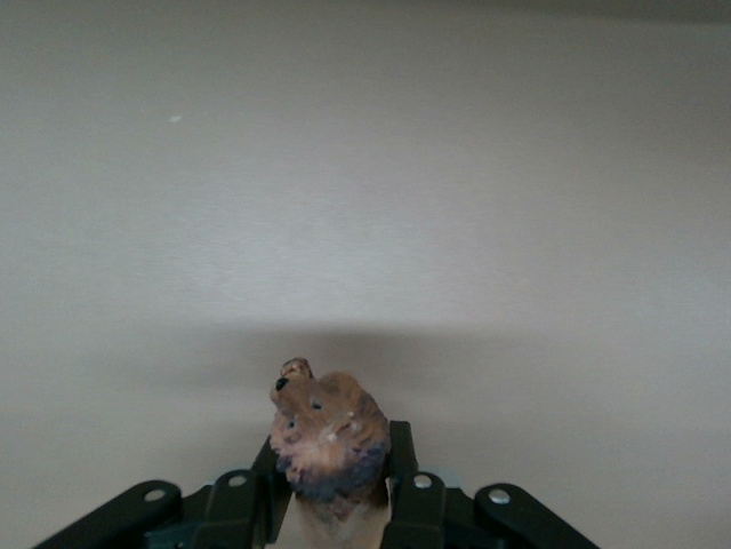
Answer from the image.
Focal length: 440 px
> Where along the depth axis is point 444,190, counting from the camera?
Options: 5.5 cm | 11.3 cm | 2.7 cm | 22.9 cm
22.9 cm
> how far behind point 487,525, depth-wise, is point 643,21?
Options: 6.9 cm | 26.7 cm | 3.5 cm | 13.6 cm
13.6 cm
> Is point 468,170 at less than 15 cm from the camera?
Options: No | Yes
No
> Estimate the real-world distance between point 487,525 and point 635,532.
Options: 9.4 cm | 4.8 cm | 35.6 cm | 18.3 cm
18.3 cm
